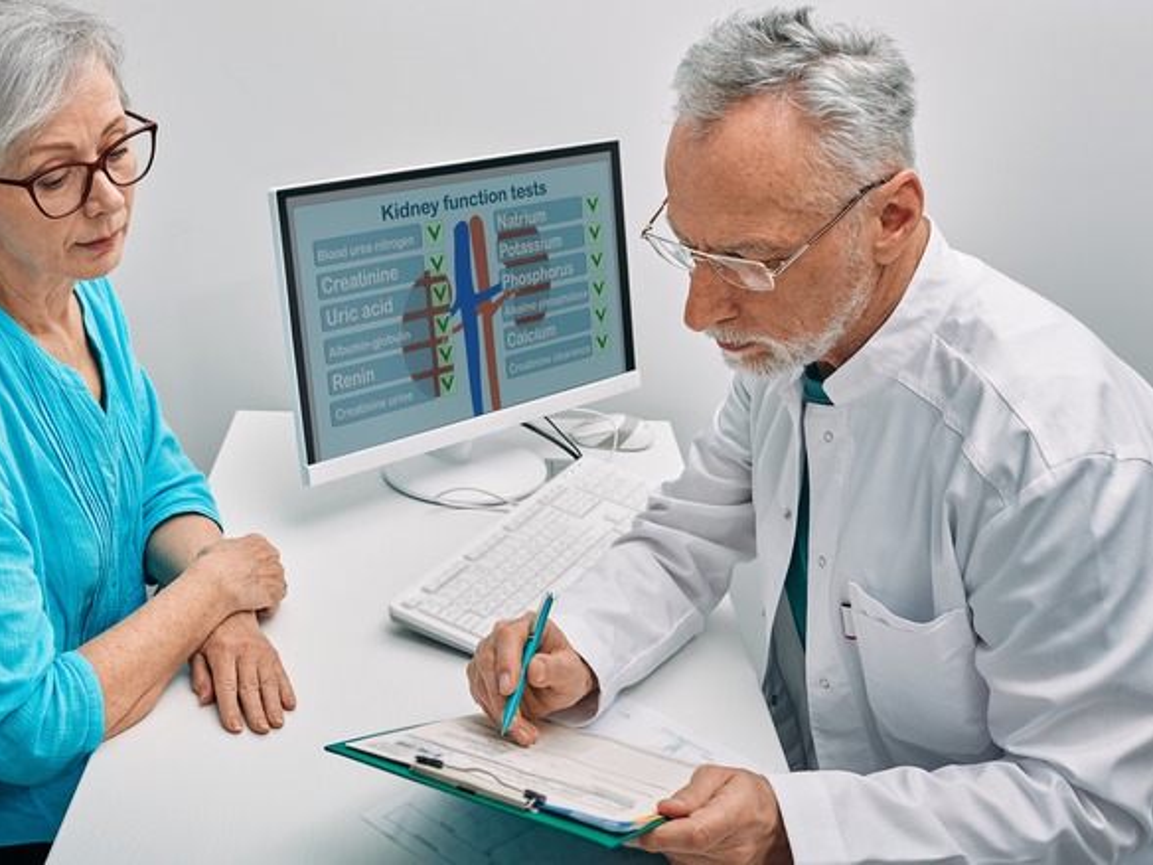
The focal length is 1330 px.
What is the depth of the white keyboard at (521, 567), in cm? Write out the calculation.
Endpoints: (423, 635), (636, 472)
True size: about 32.8 cm
Apparent size = sqrt((636 - 423)^2 + (635 - 472)^2) = 268 px
Distance from the camera = focal length * true size / apparent size = 1330 * 32.8 / 268 = 162.8 cm
